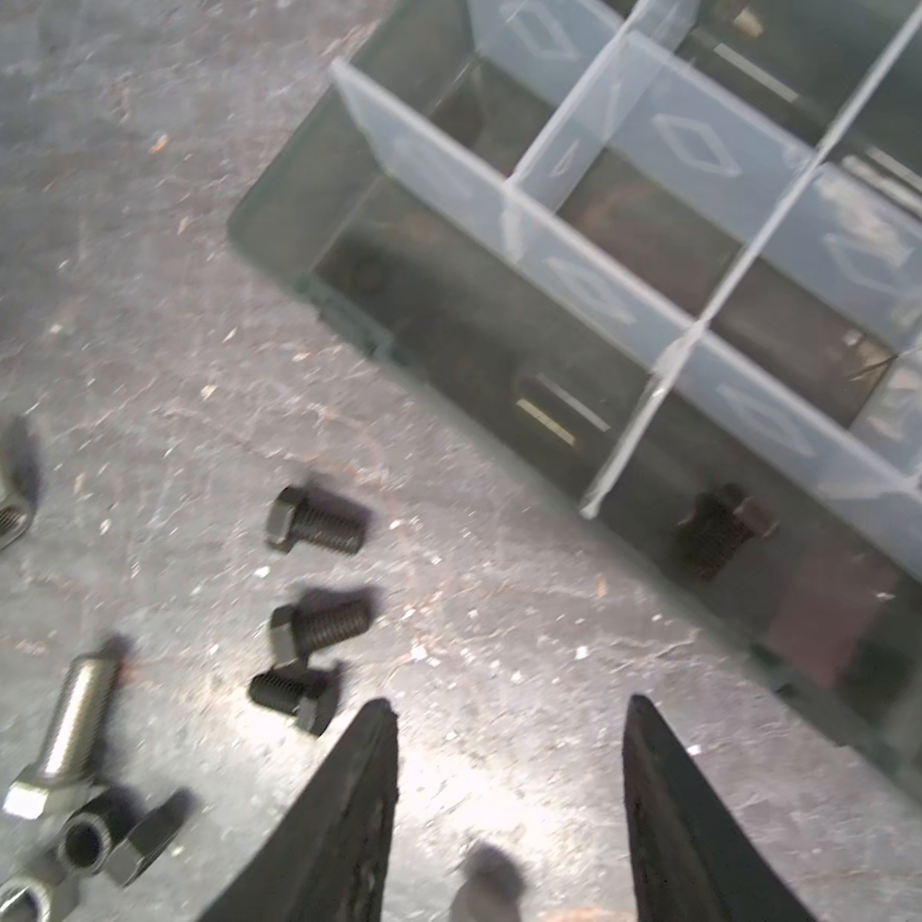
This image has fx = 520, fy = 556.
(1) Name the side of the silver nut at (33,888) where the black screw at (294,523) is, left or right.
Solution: right
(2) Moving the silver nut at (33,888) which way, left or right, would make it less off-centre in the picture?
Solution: right
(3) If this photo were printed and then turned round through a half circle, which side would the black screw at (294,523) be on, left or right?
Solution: right
